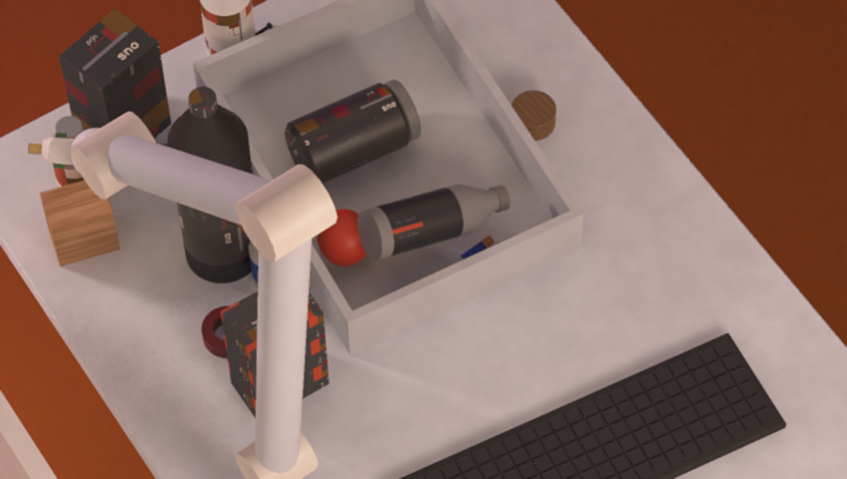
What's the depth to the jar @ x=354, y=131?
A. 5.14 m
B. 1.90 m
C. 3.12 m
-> C. 3.12 m
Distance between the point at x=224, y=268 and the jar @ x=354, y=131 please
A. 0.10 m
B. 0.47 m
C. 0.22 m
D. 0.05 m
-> C. 0.22 m
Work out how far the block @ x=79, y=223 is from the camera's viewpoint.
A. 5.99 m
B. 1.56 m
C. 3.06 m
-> C. 3.06 m
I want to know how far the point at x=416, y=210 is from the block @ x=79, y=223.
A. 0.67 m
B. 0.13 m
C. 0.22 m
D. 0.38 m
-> D. 0.38 m
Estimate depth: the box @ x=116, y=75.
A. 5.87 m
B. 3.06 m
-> B. 3.06 m
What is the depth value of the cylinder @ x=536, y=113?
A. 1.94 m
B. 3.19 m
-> B. 3.19 m
